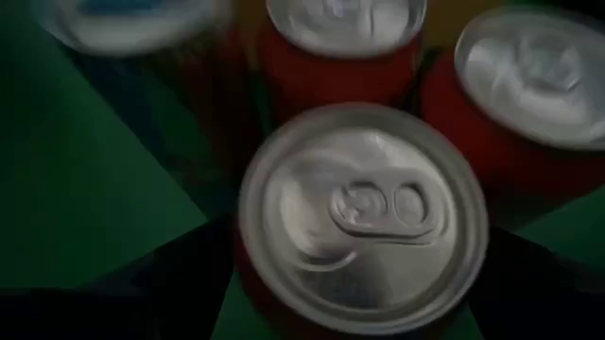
<question>In the gripper frame, where vertically is the red can near (364,222) compared with the gripper's line of pointing in cm? No need to be exact.</question>
<answer>up by 2cm</answer>
